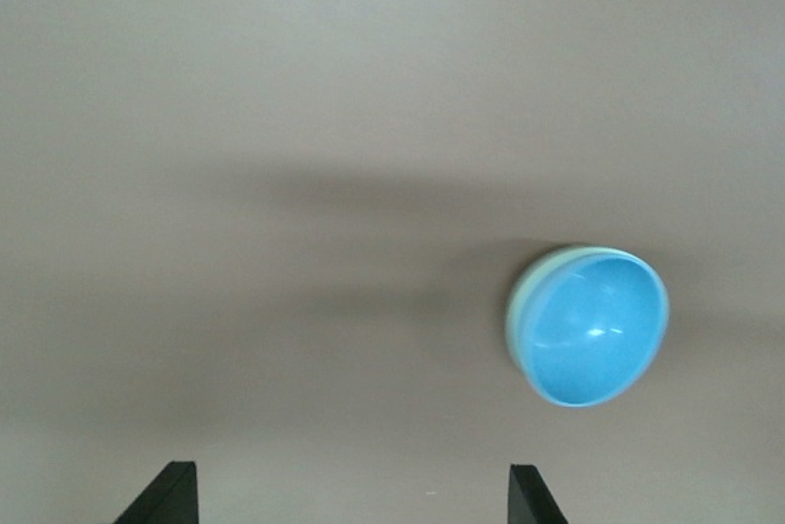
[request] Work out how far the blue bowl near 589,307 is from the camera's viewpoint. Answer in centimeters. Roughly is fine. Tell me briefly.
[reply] The blue bowl near 589,307 has a depth from the camera of 49 centimeters.
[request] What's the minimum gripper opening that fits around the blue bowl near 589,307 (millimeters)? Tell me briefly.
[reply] For the blue bowl near 589,307, the width is 137 millimeters.
